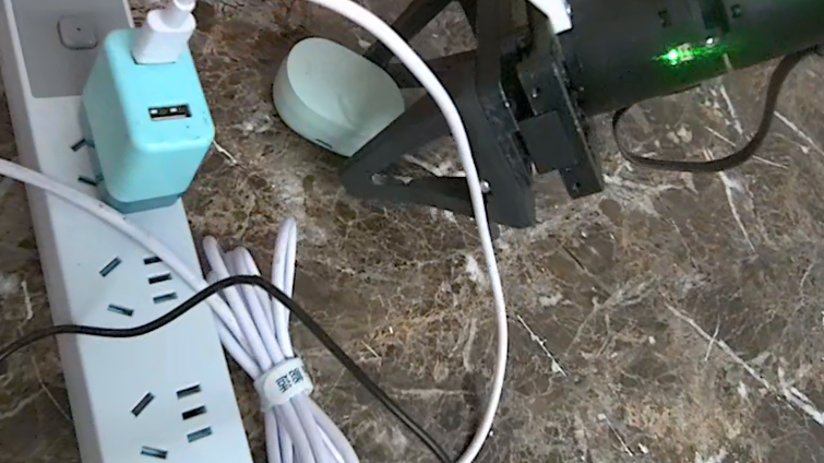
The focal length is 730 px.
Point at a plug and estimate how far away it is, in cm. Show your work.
Pixel: (143, 102)
Endpoints: (124, 28), (169, 203)
Span in the image = √((169 - 124)² + (203 - 28)²) = 181 px
Physical span ≈ 5.4 cm
Depth = focal length · physical span / span in the image = 730 · 5.4 / 181 = 21.8 cm
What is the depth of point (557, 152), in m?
0.271
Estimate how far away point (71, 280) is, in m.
0.228
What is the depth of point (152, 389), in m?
0.226
